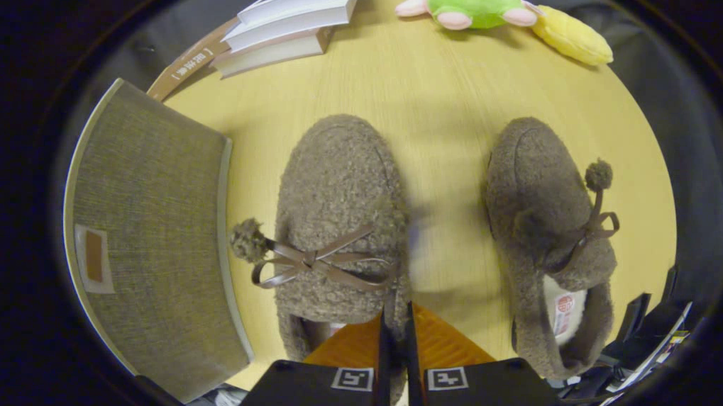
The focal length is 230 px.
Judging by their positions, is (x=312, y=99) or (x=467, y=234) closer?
(x=467, y=234)

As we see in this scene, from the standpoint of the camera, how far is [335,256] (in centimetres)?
12.2

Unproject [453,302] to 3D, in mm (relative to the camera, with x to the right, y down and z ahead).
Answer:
(70, 91, 158)

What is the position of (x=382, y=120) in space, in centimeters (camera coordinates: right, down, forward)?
(1.6, -8.6, 19.8)

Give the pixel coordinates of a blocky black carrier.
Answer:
(640, 351)

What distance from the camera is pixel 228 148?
8.39 inches

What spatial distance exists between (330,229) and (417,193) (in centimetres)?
8.4

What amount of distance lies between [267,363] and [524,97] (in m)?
0.427

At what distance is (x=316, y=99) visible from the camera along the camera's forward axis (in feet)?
0.704

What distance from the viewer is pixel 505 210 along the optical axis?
0.120 metres

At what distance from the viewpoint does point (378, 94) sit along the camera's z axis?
0.206m

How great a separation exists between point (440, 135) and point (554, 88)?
0.628 feet

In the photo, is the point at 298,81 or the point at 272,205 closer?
the point at 272,205

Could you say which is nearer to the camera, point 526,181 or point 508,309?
point 526,181

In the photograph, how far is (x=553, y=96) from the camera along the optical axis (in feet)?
0.580

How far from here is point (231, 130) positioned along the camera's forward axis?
8.84 inches

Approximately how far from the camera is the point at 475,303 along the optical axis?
0.507ft

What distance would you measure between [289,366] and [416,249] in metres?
0.133

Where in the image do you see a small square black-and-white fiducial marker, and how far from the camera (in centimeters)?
(352, 378), 5.8 centimeters
